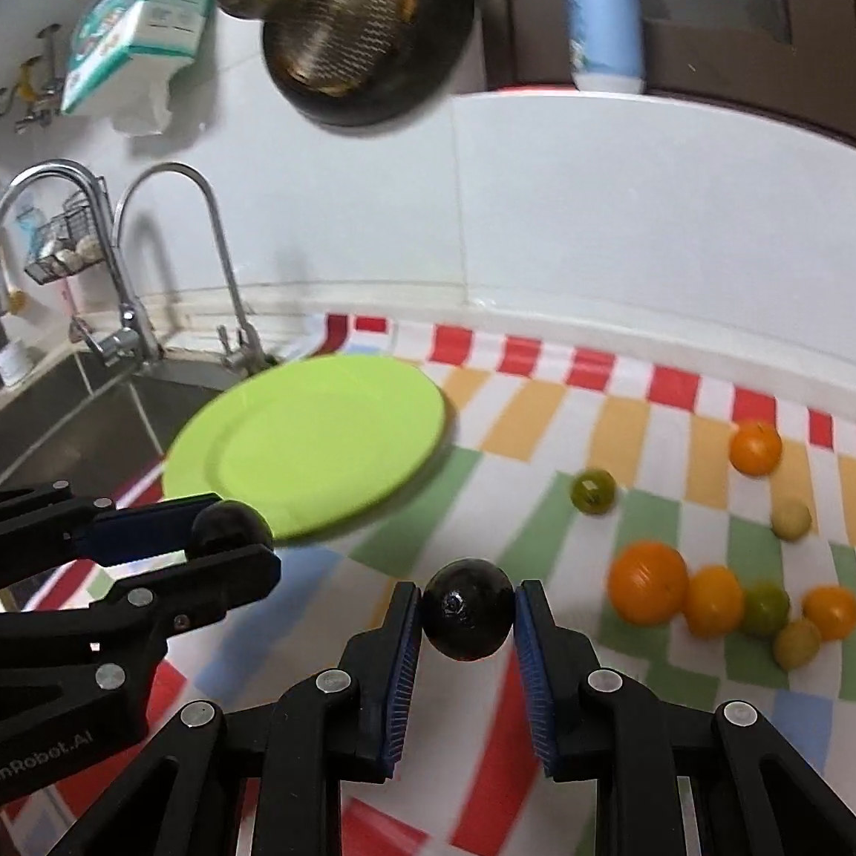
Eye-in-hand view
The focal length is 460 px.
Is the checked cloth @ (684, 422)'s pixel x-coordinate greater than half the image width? yes
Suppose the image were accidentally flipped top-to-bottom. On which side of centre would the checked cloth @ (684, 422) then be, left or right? right
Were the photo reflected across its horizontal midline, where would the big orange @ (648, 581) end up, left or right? right
